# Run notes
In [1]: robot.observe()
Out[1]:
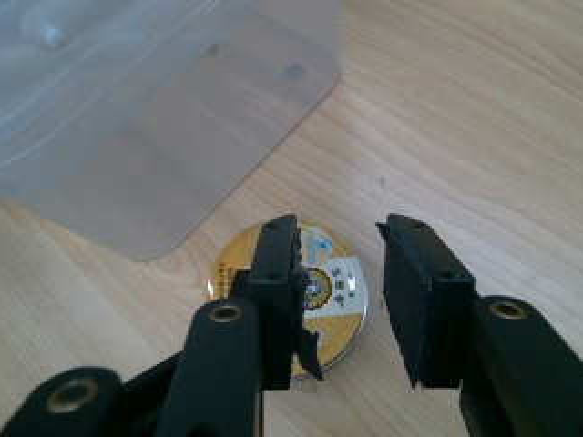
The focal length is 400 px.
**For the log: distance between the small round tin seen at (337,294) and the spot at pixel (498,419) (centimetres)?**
10.4

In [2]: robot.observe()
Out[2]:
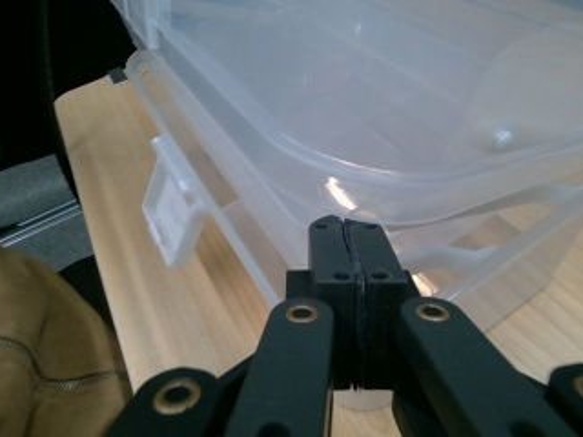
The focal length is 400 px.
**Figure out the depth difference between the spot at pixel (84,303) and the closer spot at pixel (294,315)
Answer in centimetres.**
28.6

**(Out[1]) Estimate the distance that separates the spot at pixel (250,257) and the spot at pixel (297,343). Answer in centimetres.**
9.6

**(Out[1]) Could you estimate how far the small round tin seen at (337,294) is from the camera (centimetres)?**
16.5

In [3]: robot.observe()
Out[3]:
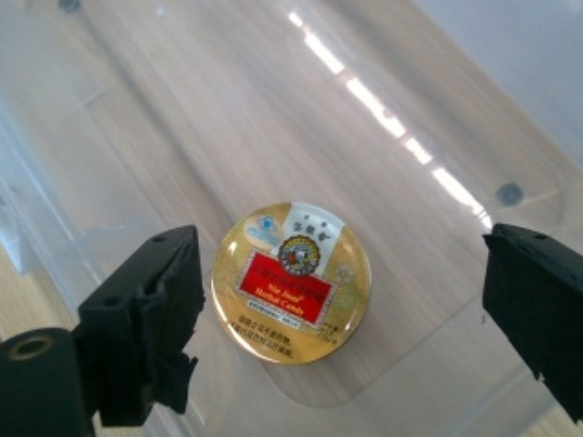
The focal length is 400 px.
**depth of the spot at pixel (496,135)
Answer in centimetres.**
20.0

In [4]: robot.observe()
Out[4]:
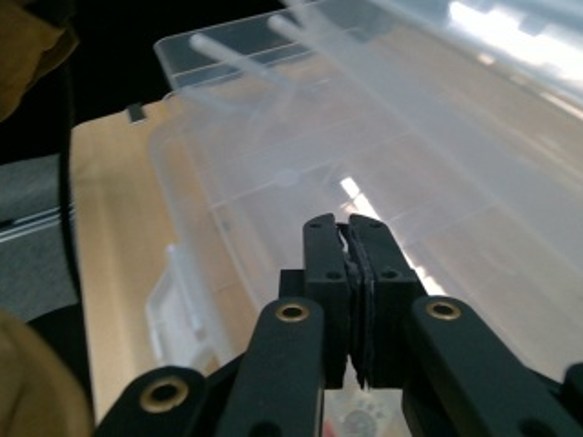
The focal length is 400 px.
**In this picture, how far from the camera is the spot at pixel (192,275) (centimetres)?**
21.5

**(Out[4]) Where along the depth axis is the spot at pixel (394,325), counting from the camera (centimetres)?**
7.8

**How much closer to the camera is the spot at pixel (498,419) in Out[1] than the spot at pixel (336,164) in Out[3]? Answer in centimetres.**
14.4

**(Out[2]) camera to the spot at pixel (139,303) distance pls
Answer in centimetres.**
29.5

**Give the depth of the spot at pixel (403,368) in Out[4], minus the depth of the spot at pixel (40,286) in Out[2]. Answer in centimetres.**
-26.9

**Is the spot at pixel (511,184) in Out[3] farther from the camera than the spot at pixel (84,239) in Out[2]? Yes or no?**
no

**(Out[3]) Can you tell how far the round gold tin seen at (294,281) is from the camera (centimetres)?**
17.0

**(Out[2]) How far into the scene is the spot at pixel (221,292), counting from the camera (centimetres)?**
28.7

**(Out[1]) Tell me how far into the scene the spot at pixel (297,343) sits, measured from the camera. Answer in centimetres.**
8.5

